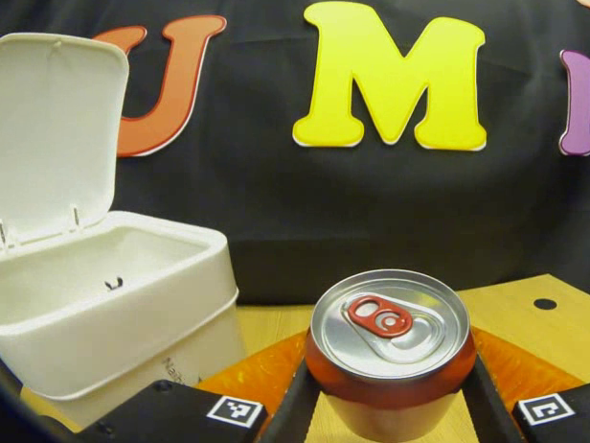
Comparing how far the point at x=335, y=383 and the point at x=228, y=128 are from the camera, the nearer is the point at x=335, y=383.
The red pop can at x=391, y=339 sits 10 cm from the camera.
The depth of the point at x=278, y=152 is 48 cm.
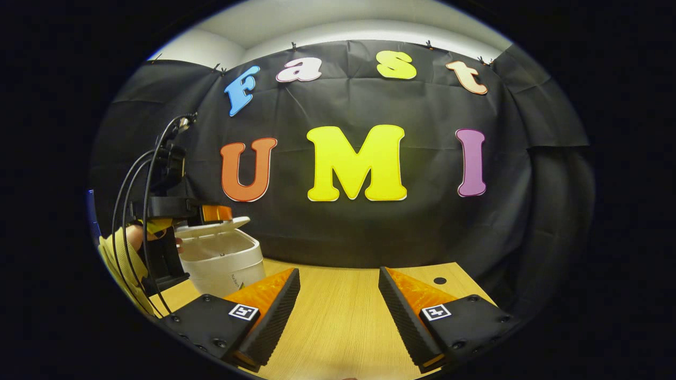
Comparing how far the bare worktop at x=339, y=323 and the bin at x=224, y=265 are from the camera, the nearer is the bin.
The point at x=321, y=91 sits 64 cm from the camera.
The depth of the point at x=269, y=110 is 68 cm.
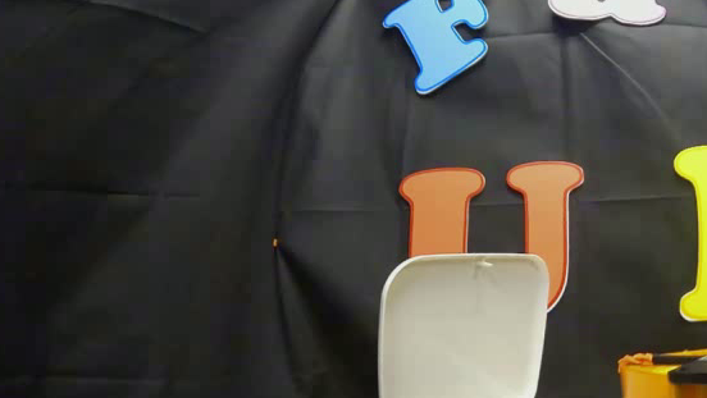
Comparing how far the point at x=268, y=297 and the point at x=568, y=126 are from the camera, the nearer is the point at x=568, y=126.
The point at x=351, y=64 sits 85 cm from the camera.
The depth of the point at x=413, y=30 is 82 cm.
